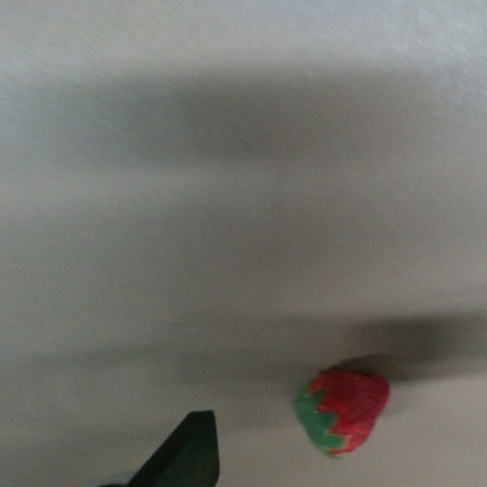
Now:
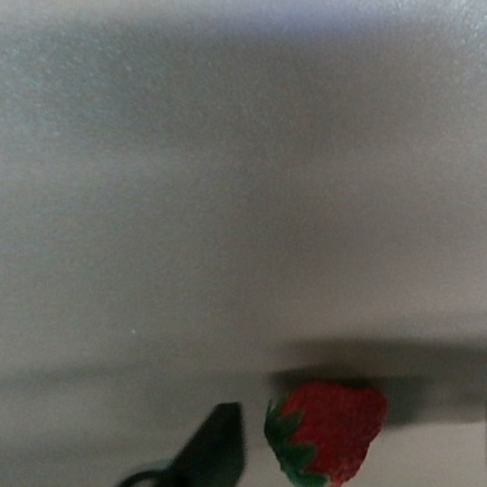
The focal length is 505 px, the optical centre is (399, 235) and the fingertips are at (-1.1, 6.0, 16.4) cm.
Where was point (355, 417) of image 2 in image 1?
[364, 396]
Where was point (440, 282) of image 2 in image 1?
[435, 265]
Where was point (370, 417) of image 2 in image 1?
[377, 396]
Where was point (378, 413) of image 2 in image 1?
[384, 392]
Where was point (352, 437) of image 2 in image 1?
[364, 410]
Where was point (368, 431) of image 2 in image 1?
[376, 406]
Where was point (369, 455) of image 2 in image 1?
[379, 421]
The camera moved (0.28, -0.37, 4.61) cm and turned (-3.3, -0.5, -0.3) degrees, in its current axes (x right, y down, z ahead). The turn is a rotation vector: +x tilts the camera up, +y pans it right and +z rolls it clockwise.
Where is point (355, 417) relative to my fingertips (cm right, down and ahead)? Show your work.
Same point in image 1: (364, 396)
Lens distortion: small
Corrected for the turn = (364, 396) rotated by (3.3, 0.5, 0.3) degrees = (368, 364)
Disparity in y = 364 - 417 = -53 px
Pixels from centre = 364 - 235 = 129 px
Depth = (focal length * move down - pixels from centre * move ahead) / disparity = (505 * (-0.37) - 129 * 4.61) / (-53) = (-186.85 - 594.69) / (-53) = -781.54 / (-53) = 14.7 cm
Right of the camera = (x - centre x) * depth / focal length = (355 - 399) * 14.7 / 505 = -1.3 cm
Down from the camera = (y - centre y) * depth / focal length = (417 - 235) * 14.7 / 505 = 5.3 cm
Offset = (right, down, depth) - fingertips = (-1.3, 5.3, 14.7) - (-1.1, 6.0, 16.4) = (-0.2, -0.7, -1.7) cm
Would the fingertips close on that exact spot? yes
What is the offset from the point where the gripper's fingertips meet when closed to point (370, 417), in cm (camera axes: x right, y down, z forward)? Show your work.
Same point in image 1: (377, 396)
Lens distortion: small
Corrected for the turn = (377, 396) rotated by (3.3, 0.5, 0.3) degrees = (381, 364)
Disparity in y = 364 - 417 = -53 px
Pixels from centre = 364 - 235 = 129 px
Depth = (focal length * move down - pixels from centre * move ahead) / disparity = (505 * (-0.37) - 129 * 4.61) / (-53) = (-186.85 - 594.69) / (-53) = -781.54 / (-53) = 14.7 cm
Right of the camera = (x - centre x) * depth / focal length = (370 - 399) * 14.7 / 505 = -0.8 cm
Down from the camera = (y - centre y) * depth / focal length = (417 - 235) * 14.7 / 505 = 5.3 cm
Offset = (right, down, depth) - fingertips = (-0.8, 5.3, 14.7) - (-1.1, 6.0, 16.4) = (0.3, -0.7, -1.7) cm
Would the fingertips close on that exact spot? yes
